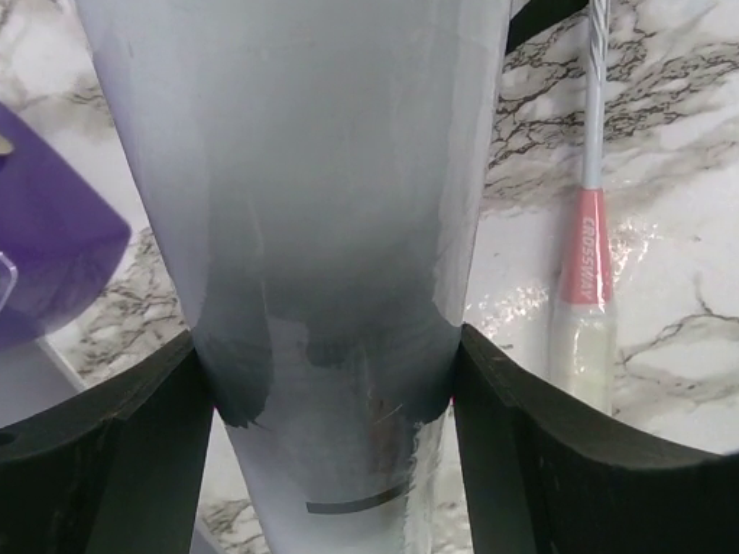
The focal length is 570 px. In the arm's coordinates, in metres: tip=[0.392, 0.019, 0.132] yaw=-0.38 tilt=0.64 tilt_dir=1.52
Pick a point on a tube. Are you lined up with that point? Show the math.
Tube: pixel (297, 62)
Going straight down, the gripper lands at: (336, 335)
Gap right in the picture ≈ 0.013 m (measured parallel to the ground, though from here the point appears left of the landing spot)
Gap up in the picture ≈ 0.064 m
Picture right, in the arm's axes = (cos(yaw), sin(yaw)) = (cos(-0.38), sin(-0.38)) = (0.929, -0.371)
Picture up, in the arm's axes = (-sin(yaw), cos(yaw)) = (0.371, 0.929)
Move = gap right × picture right + gap up × picture up = 0.013 × (0.929, -0.371) + 0.064 × (0.371, 0.929) = (0.036, 0.055) m
Goal = tip + move = (0.392, 0.019) + (0.036, 0.055) = (0.428, 0.074) m
Length of the move = √(0.036² + 0.055²) = 0.066 m
Lined up (within 0.02 m)? 0.066 ≥ 0.02, so no
